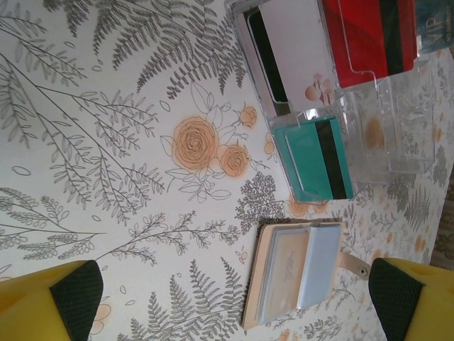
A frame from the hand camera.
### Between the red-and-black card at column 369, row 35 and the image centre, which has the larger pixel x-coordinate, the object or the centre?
The object.

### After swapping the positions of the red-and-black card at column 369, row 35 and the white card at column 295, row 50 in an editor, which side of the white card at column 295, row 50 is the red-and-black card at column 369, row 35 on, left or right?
Left.

